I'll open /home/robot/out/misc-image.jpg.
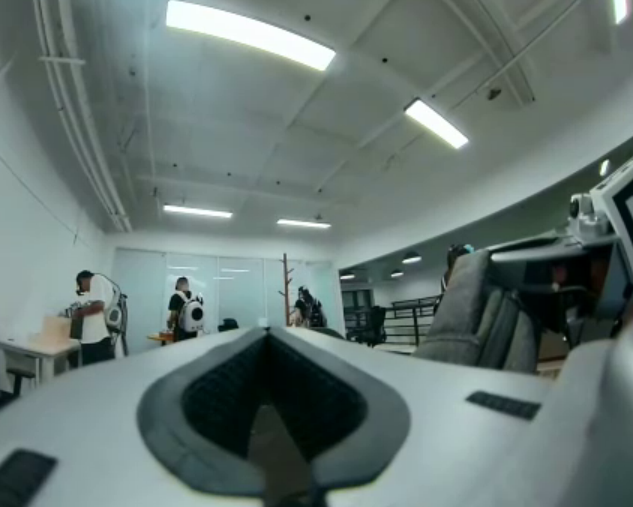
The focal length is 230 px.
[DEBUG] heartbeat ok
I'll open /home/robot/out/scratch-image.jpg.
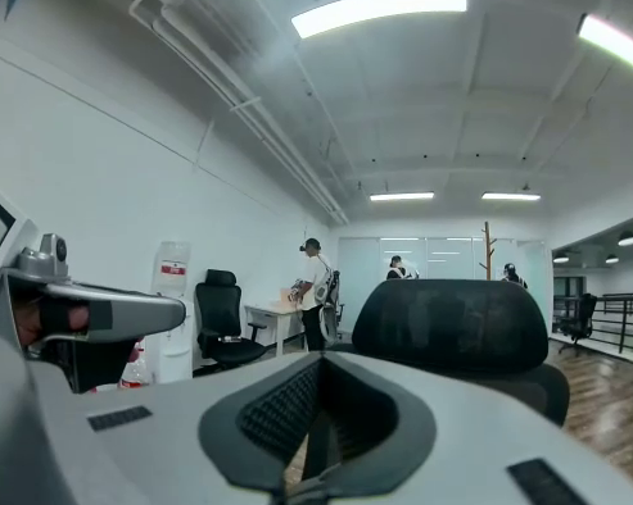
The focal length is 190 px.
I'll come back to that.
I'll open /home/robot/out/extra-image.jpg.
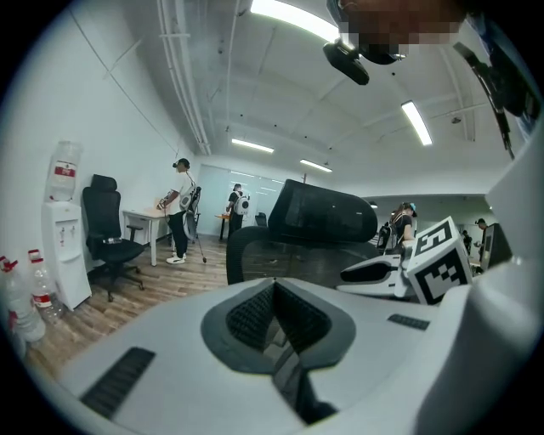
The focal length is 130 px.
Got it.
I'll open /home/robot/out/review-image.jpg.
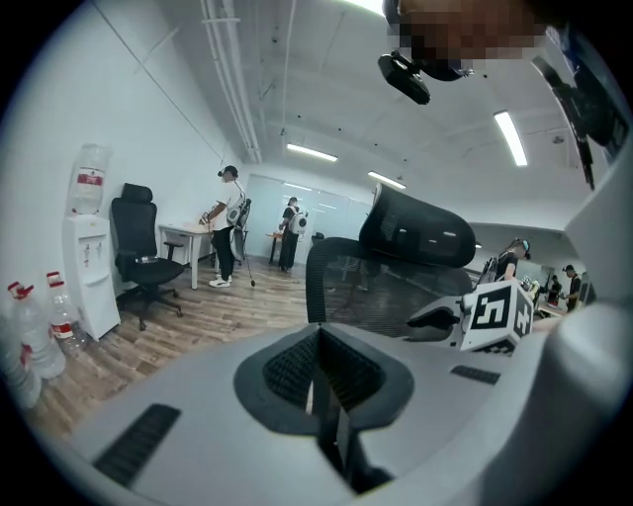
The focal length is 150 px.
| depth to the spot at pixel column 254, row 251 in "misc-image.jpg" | 4.91 m |
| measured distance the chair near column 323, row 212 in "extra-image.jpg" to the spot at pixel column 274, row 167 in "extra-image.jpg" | 4.58 m |
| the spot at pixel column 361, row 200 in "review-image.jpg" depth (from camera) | 4.60 m |
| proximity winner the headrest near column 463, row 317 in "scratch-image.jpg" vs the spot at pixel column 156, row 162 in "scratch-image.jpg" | the headrest near column 463, row 317 in "scratch-image.jpg" |
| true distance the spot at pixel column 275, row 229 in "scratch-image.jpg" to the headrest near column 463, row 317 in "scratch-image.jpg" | 2.80 m |
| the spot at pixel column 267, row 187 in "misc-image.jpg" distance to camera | 4.41 m |
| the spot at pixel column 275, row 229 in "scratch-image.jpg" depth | 2.89 m |
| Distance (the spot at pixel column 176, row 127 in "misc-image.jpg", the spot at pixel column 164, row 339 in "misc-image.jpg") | 3.18 m |
